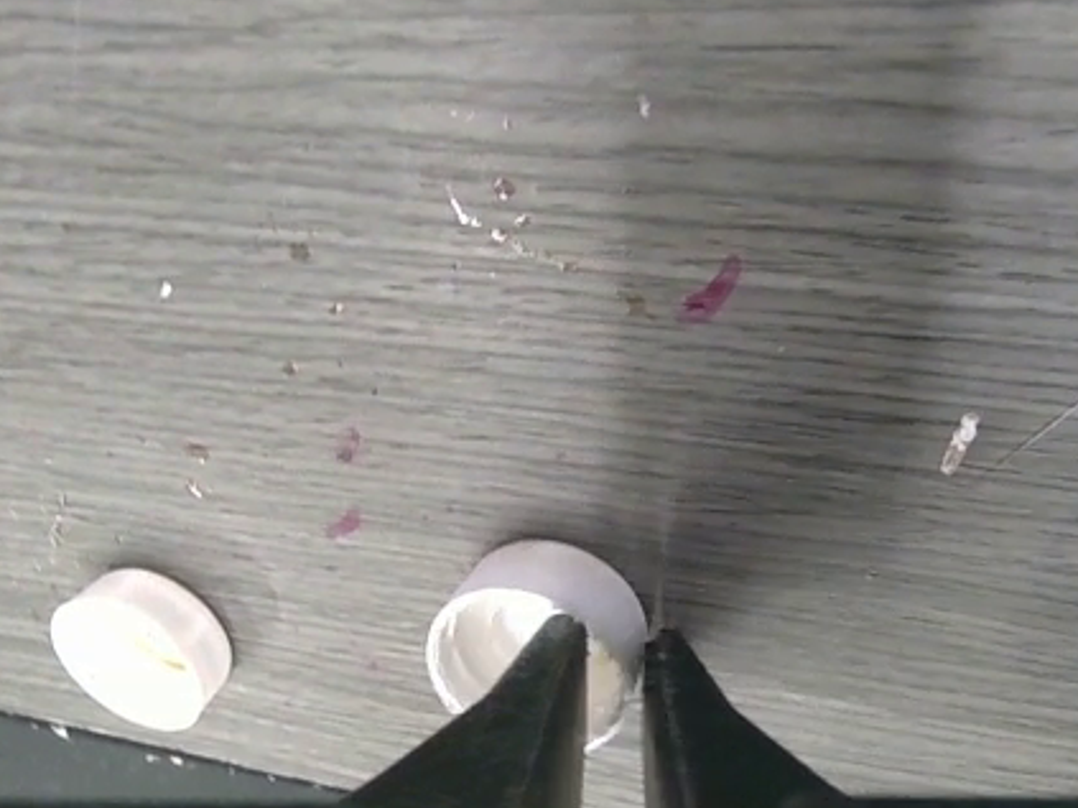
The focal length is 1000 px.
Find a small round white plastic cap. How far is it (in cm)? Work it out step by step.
Location: (141, 643)
Edges: (75, 597), (213, 698)
Size in pixels = √((213 - 75)² + (698 - 597)²) = 171 px
Actual size ≈ 2.9 cm
Distance = focal length · actual size / size in pixels = 1000 · 2.9 / 171 = 17.0 cm
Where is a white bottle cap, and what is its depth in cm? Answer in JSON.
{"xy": [526, 582], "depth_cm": 14.2}
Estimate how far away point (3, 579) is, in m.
0.19
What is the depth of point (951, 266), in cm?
10.9
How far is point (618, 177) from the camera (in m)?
0.11
